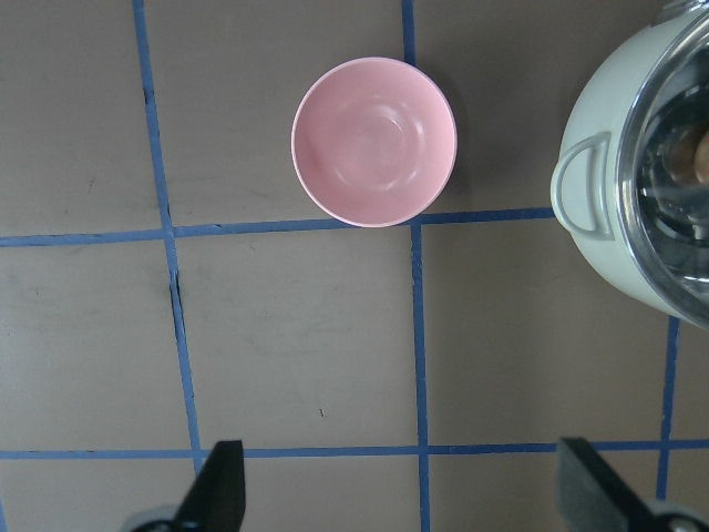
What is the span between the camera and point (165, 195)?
1.605ft

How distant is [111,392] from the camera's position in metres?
0.54

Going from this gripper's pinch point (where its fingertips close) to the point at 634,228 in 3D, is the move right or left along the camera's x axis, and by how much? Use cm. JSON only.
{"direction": "right", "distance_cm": 17.4}

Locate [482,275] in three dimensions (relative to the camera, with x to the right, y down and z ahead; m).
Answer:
(0.116, 0.010, 0.485)

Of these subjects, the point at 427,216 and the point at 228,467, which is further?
the point at 427,216

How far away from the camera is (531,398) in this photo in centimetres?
50.6

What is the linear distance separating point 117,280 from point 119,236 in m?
0.04

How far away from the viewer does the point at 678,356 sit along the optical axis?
489mm

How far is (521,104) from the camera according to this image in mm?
453

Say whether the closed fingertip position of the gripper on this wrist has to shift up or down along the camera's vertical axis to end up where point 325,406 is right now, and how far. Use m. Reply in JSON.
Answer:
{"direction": "down", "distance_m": 0.085}

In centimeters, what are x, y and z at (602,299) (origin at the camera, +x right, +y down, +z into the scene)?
(22.9, 3.3, 48.2)

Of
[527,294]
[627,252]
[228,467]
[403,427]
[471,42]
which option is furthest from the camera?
[403,427]

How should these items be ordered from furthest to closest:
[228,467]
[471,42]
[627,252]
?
[471,42] → [627,252] → [228,467]

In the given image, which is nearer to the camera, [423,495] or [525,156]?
[525,156]

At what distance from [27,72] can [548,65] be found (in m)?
0.47

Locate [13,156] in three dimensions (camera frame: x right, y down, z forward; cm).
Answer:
(-33.3, -10.4, 49.1)

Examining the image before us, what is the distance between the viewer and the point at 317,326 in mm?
505

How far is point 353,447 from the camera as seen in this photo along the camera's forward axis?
529mm

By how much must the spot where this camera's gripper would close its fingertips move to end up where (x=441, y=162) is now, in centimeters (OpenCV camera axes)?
(5.7, -14.4, 26.7)

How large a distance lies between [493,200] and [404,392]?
0.21m

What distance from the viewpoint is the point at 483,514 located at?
535 mm

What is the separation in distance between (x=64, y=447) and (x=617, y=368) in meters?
0.58

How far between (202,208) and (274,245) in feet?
0.25

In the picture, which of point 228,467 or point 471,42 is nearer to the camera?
point 228,467

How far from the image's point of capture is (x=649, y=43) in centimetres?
34.6

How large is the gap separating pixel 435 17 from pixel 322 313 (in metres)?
0.29

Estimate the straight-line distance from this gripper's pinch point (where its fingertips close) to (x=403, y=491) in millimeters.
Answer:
417
